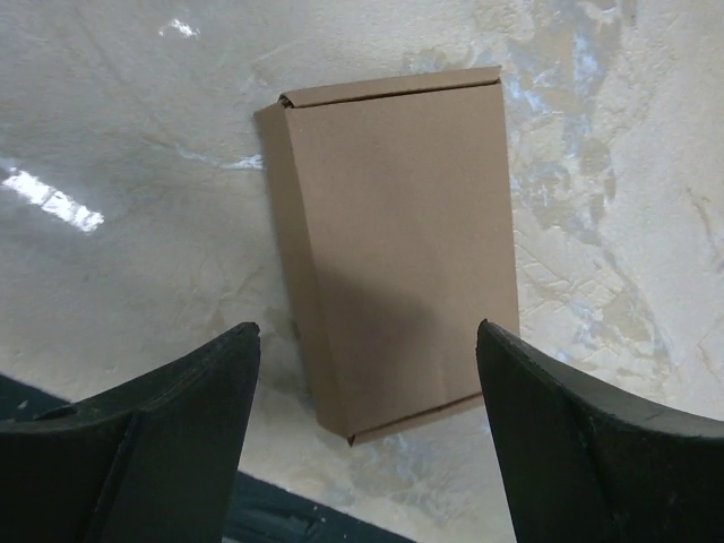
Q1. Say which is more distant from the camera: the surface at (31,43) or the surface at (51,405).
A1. The surface at (51,405), by depth.

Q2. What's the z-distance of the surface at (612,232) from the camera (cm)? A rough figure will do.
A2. Maybe 23 cm.

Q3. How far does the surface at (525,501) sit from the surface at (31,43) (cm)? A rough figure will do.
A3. approx 20 cm

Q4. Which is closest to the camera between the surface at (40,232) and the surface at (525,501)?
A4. I'd say the surface at (525,501).

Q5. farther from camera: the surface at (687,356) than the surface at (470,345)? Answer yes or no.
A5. yes

